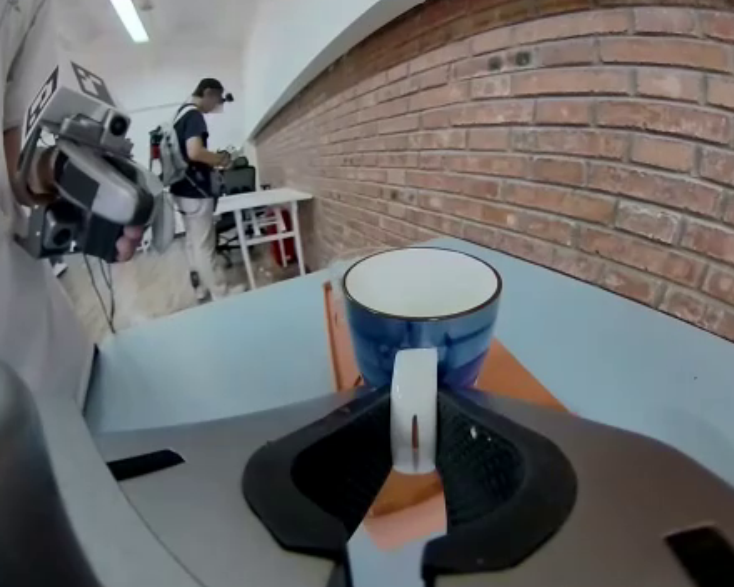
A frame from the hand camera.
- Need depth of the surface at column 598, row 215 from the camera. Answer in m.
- 0.318 meters.
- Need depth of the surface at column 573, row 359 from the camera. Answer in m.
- 0.241 meters.
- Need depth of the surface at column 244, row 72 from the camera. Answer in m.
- 2.783 meters.
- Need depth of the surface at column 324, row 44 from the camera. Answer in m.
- 0.700 meters.
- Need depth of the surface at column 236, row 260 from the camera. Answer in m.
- 2.793 meters.
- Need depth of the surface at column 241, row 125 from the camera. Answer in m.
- 3.246 meters.
